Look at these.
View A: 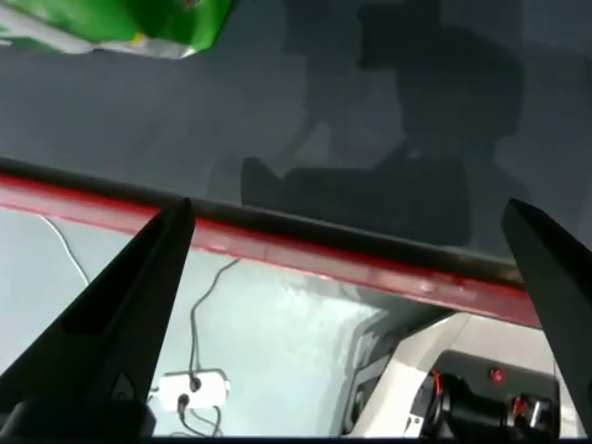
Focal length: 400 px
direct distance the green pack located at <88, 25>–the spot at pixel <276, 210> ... 0.092 metres
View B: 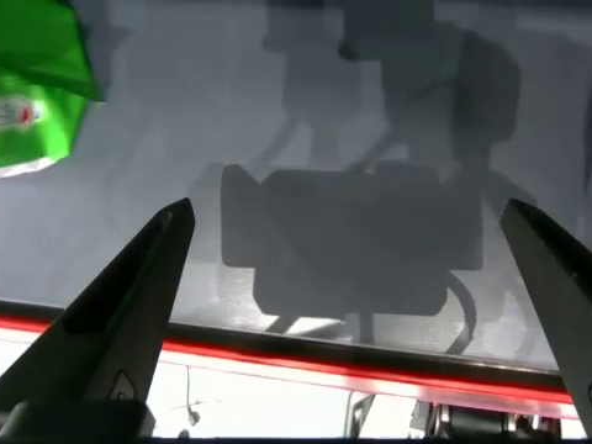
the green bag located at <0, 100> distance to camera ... 0.147 metres
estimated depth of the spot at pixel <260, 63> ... 0.160 metres
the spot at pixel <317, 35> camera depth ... 0.157 metres
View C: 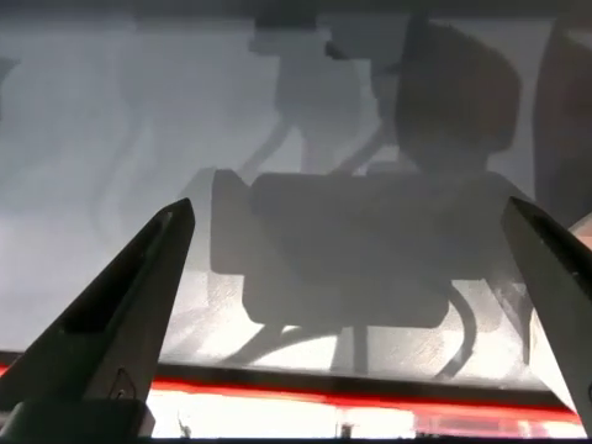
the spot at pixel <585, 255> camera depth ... 0.091 metres
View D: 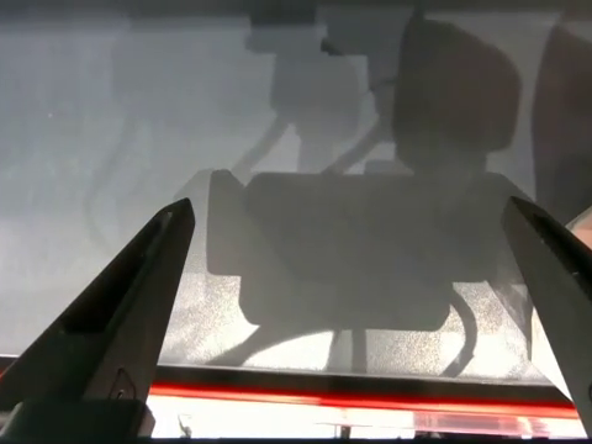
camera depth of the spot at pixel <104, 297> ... 0.089 metres
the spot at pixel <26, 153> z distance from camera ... 0.163 metres
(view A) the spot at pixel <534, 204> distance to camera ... 0.162 metres
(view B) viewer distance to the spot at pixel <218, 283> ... 0.166 metres
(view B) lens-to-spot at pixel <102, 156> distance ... 0.170 metres
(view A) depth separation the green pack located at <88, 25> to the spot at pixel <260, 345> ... 1.073 metres
